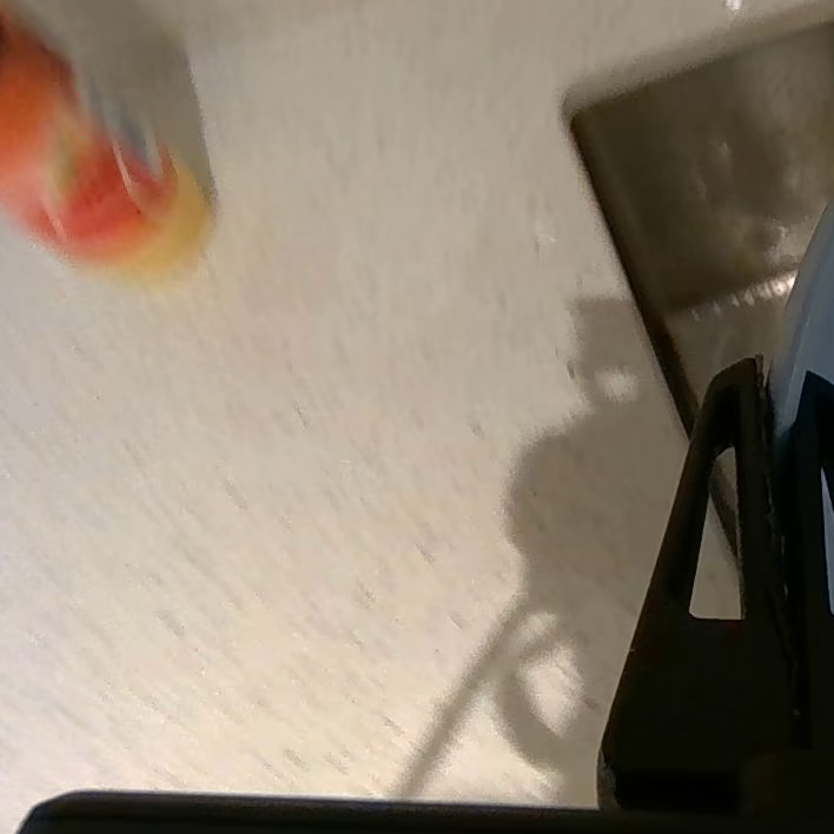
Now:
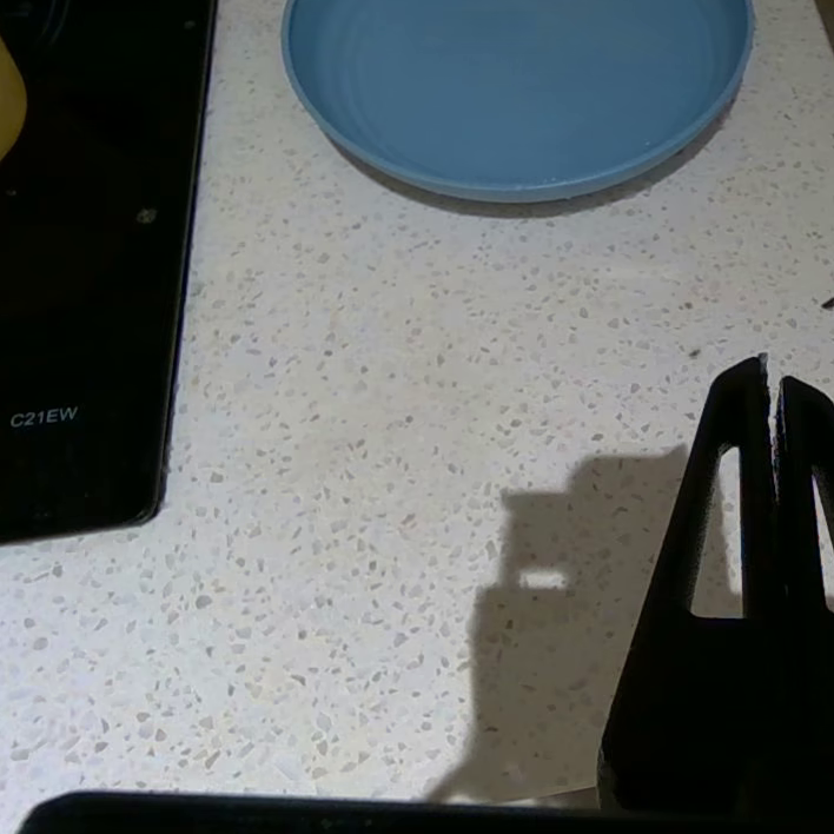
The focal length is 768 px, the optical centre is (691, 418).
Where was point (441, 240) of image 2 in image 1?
out of view
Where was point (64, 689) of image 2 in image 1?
out of view
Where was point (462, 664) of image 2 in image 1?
out of view
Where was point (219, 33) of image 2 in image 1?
out of view
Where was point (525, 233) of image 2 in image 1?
out of view
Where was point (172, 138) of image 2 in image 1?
out of view
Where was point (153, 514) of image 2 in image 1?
out of view
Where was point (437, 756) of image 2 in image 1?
out of view
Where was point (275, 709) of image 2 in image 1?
out of view
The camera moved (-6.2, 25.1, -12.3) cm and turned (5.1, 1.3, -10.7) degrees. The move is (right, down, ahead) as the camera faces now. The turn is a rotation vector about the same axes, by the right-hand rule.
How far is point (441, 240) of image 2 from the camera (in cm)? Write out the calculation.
Same point in image 1: out of view, so can't triangulate
Depth by eye ≈ 31.0 cm
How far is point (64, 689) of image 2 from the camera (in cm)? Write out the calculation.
Same point in image 1: out of view, so can't triangulate
Depth by eye ≈ 23.5 cm
